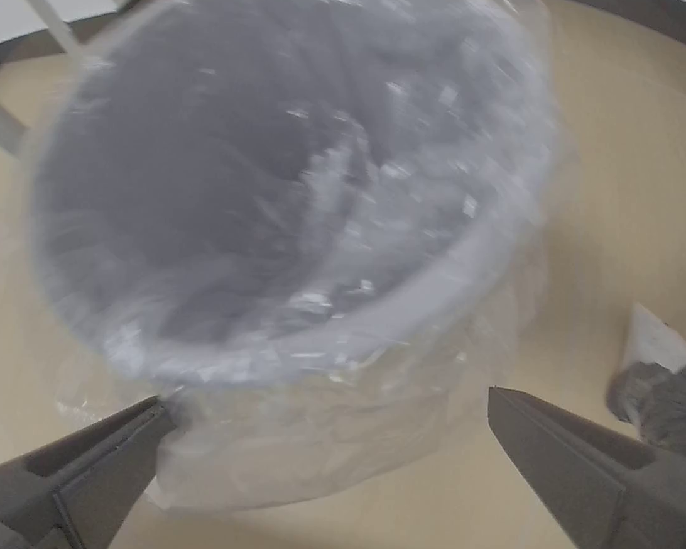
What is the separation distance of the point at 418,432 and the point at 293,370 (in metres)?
0.254

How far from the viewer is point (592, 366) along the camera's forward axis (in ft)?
0.930

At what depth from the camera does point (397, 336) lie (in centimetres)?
8.6

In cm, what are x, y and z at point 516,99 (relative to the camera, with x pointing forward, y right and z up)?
(10.3, 6.6, 6.4)

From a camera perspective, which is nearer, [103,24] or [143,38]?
[143,38]

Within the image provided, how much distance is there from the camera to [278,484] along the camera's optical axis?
28.8 centimetres

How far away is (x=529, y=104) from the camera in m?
0.096

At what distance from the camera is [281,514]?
281 mm

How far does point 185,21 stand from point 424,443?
382 millimetres

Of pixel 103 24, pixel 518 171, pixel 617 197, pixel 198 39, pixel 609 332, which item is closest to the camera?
pixel 518 171

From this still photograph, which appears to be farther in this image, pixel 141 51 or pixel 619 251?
pixel 619 251

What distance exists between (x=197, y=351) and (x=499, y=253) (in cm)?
8.9

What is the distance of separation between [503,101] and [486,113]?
0.046ft

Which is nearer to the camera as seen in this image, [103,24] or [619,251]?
[619,251]

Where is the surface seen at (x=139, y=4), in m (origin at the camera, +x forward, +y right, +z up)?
(0.451, -0.417, 0.537)

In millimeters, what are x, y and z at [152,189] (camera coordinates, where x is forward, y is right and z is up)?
(165, -109, 47)

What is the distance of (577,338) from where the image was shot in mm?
293

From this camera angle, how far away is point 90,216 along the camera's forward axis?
0.413ft

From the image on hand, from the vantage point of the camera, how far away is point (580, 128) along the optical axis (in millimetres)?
352

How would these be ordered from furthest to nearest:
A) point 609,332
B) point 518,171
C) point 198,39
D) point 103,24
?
point 103,24 → point 609,332 → point 198,39 → point 518,171

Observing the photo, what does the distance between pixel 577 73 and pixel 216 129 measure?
0.527 meters

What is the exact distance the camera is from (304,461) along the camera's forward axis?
0.290 meters

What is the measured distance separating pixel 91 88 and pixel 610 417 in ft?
1.633
